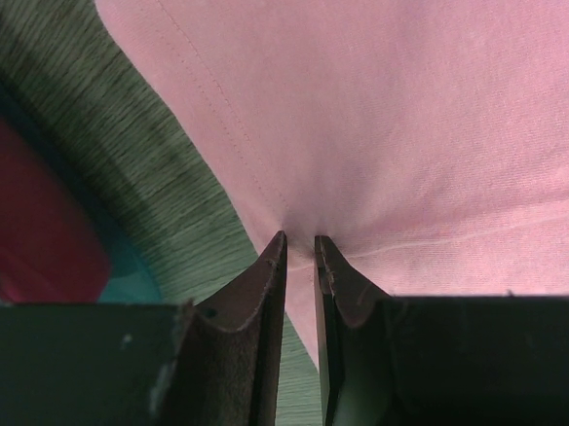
**gripper axis vs the cloth at column 420, row 112: inside 2.6 centimeters?
(1) Yes (2) No**
(2)

**How far ahead of the fingertips, in the direction they point, is the cloth at column 420, row 112?
(1) 2.5 centimeters (2) 1.5 centimeters**
(2)

